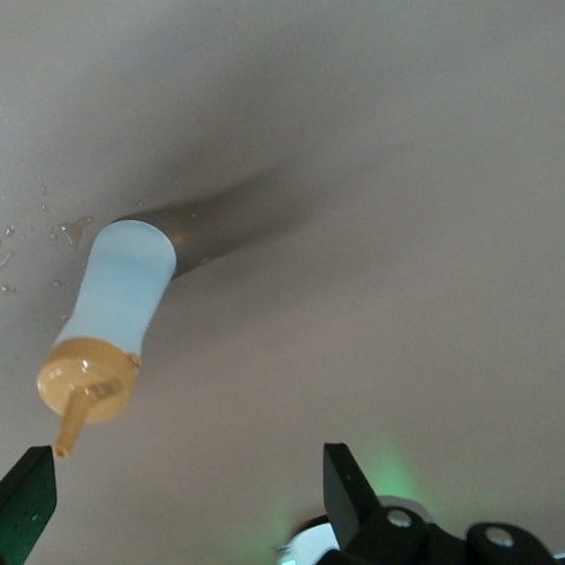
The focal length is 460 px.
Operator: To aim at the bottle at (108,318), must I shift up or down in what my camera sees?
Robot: Up.
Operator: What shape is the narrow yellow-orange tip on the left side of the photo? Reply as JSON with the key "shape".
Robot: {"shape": "tapered spout"}
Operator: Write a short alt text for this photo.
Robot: A pale blue squeeze bottle with a yellow-orange cap stands on a grey surface near a black gripper.
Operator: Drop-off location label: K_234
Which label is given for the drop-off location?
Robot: K_234
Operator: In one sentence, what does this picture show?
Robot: A pale blue squeeze bottle with a yellow-orange nozzle cap sits on a plain grey surface with a few drops of liquid beside it and dark gripper parts at the bottom edge.
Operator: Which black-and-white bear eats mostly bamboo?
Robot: The giant panda
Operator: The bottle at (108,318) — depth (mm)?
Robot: 280 mm.
